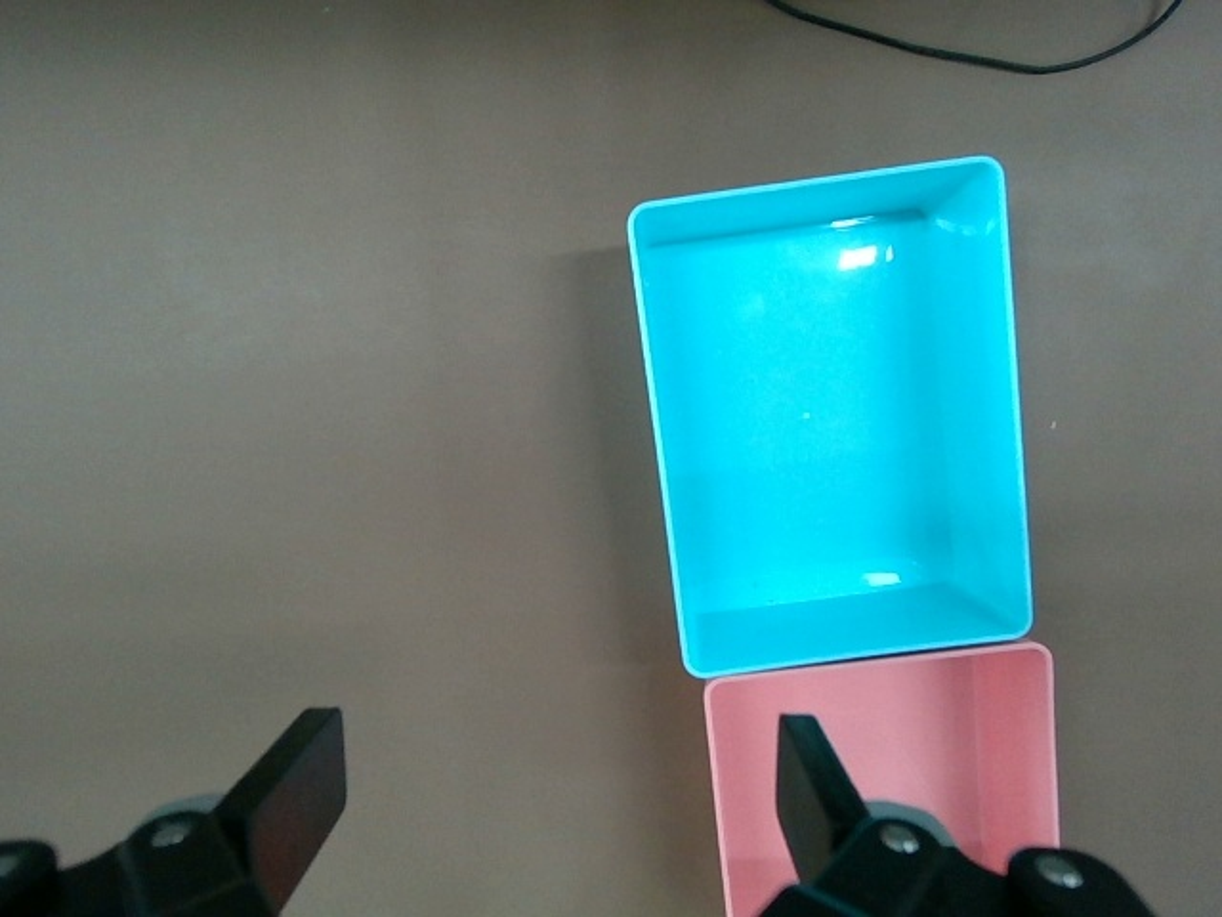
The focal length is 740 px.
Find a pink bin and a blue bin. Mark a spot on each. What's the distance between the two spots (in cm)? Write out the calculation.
Pink bin: at (944, 734), depth: about 61.1 cm
Blue bin: at (829, 316), depth: about 57.3 cm
Offset in the image plane: about 35.7 cm
Depth offset = 61.1 - 57.3 = 3.8 cm
Straight-line distance = sqrt(offset in the image plane^2 + depth offset^2) = sqrt(35.7^2 + 3.8^2) = 35.9 cm
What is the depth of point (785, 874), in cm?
63.1
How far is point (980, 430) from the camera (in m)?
0.523
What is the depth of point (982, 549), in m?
0.541
